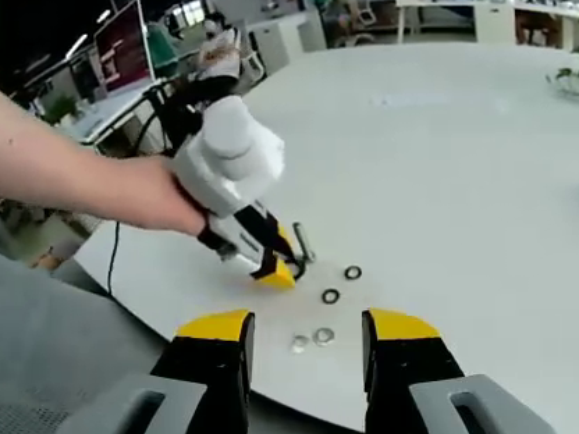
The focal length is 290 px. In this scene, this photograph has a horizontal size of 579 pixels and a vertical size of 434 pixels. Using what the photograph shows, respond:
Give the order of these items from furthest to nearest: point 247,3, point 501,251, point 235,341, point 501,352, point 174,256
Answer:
point 247,3 > point 174,256 > point 501,251 > point 501,352 > point 235,341

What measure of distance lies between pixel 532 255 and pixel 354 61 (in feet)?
2.857

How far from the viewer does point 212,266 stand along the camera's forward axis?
1.264 ft

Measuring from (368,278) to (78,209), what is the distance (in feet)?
0.924

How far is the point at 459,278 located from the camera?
0.265 metres

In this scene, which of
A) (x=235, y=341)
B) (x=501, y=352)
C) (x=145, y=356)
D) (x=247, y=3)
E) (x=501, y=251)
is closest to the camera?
(x=235, y=341)

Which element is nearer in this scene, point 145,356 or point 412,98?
point 145,356

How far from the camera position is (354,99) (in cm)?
64.8

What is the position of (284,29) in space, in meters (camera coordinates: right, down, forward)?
(-0.070, -2.279, 3.097)

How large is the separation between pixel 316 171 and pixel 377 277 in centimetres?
22.8

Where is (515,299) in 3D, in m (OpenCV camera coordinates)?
(0.221, 0.090, 0.221)

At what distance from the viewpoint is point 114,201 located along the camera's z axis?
0.199 metres

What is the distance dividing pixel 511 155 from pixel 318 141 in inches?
13.83

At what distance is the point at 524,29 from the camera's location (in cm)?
210.3

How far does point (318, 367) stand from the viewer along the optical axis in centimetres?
24.8

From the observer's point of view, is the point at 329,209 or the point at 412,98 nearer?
the point at 329,209

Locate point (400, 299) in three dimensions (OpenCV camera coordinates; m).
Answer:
(0.109, 0.085, 0.274)

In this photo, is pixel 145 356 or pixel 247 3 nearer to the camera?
pixel 145 356

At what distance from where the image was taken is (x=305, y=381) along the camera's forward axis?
24.1 cm

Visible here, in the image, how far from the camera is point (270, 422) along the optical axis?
0.728 ft

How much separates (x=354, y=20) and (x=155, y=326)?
4.844 meters

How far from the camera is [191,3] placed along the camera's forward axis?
4403 millimetres

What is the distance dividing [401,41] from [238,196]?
3326 mm
